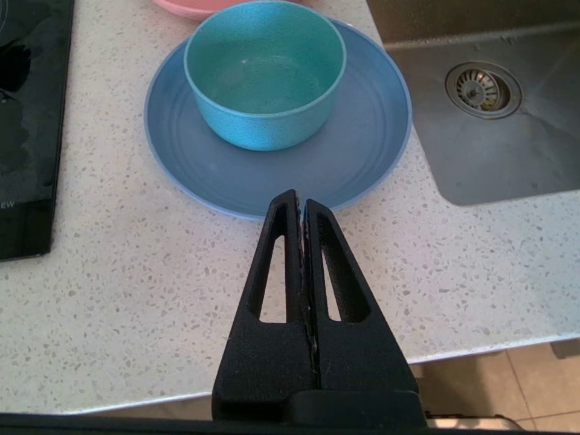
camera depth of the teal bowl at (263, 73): 0.317 meters
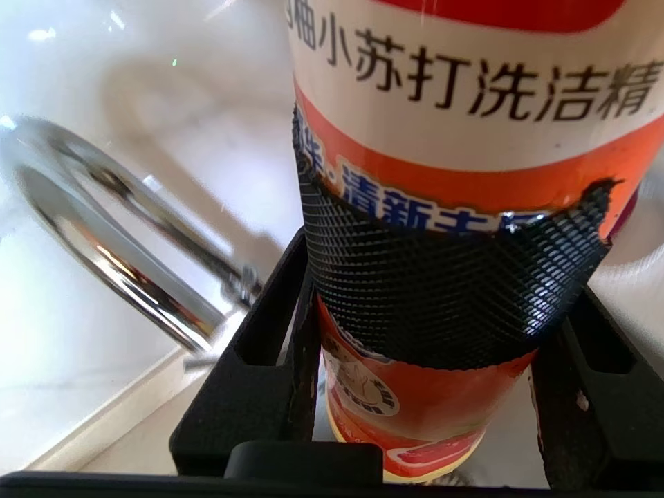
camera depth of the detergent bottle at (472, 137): 0.053 meters
